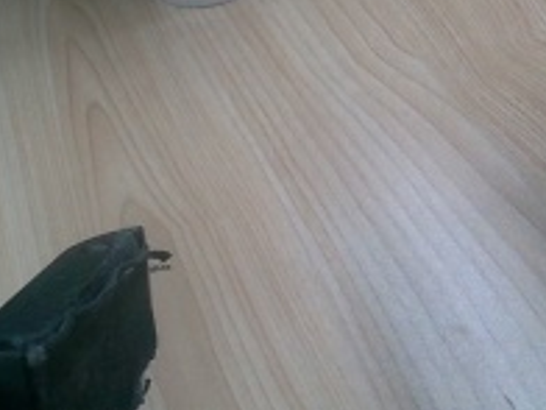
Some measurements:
### Quick check: how far is the point at <160, 249> from the point at <59, 121>? Report lengths in inches.
3.4

### Give an estimate of the distance between the point at <433, 366> and the point at <410, 68>. Report lengths in inches.
5.0

### What's the spatial distance between the point at <316, 375> and the point at <23, 177>? Report lengths in inches.
5.8

### Is the point at <433, 366> more distant from the camera than 3.3 inches? Write 1 for yes and 0 for no.
1

